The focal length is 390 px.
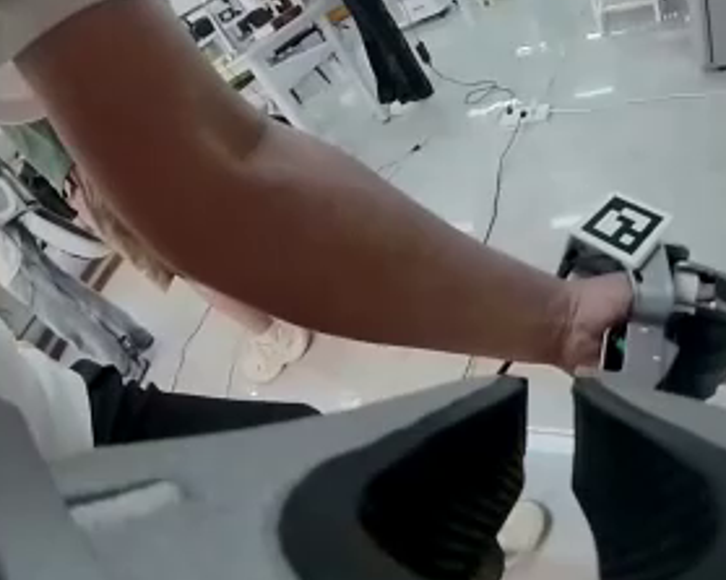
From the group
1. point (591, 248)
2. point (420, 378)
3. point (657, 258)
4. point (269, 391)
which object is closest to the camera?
point (657, 258)

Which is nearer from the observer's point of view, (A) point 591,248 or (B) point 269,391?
(A) point 591,248

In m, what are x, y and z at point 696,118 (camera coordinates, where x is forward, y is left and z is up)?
(0.925, -1.109, 0.567)

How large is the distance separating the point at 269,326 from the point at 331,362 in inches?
16.72

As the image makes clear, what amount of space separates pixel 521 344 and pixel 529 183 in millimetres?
1186

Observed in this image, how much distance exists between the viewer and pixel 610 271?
0.873ft

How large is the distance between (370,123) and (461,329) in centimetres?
240.9

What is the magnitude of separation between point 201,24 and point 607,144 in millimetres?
5099

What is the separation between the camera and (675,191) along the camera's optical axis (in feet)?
2.861

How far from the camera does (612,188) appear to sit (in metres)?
1.033

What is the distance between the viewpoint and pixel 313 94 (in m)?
3.635

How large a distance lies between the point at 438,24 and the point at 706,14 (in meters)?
2.909

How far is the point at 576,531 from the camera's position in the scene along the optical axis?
70.0 centimetres

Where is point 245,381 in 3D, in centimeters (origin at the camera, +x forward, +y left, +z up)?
(160.8, 43.8, -33.6)

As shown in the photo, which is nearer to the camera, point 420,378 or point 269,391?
point 420,378

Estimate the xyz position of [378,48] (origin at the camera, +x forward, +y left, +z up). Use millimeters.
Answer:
(2103, 7, 1376)

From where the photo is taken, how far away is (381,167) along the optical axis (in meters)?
1.991

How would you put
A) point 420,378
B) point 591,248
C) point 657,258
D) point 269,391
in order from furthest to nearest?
1. point 269,391
2. point 420,378
3. point 591,248
4. point 657,258

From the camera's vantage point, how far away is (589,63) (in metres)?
1.479

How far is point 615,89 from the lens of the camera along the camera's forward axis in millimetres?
1266

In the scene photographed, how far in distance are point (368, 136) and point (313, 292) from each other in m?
2.267

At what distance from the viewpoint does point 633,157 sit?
1037mm
